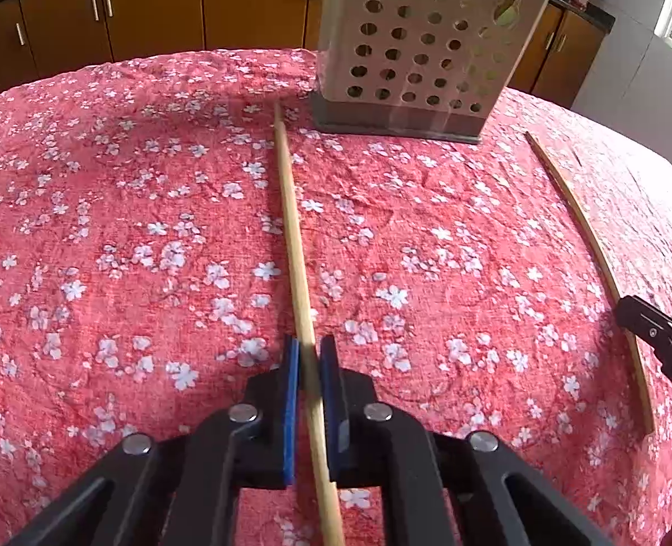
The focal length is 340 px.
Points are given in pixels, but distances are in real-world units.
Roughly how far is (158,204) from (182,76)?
5.93 inches

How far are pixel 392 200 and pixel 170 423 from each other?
150 mm

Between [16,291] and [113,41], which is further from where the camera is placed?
[113,41]

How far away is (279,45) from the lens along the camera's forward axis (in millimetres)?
1084

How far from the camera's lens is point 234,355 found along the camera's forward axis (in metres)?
0.124

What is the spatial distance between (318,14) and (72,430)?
135.5 cm

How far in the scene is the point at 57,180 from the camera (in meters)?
0.155

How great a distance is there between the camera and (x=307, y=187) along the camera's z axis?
178 mm

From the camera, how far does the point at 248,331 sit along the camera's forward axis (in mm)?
131

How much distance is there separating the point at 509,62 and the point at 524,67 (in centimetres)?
160.3

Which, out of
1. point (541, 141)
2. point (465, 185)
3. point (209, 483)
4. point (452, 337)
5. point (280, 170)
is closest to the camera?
point (209, 483)

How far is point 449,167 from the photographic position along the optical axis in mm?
210

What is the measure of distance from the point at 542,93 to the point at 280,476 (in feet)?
6.558

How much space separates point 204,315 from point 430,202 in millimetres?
132

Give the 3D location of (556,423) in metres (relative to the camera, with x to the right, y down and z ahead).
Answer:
(0.105, 0.071, 0.126)

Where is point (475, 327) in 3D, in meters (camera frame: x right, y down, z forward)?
(0.064, 0.025, 0.147)

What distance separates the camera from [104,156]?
170 mm

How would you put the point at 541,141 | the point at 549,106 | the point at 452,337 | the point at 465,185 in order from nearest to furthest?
1. the point at 452,337
2. the point at 465,185
3. the point at 541,141
4. the point at 549,106

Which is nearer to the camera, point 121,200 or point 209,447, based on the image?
point 209,447

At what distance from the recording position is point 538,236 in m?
0.189

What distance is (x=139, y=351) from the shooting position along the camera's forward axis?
4.60 inches

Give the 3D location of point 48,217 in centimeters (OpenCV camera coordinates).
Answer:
(-15.9, -3.0, 14.0)
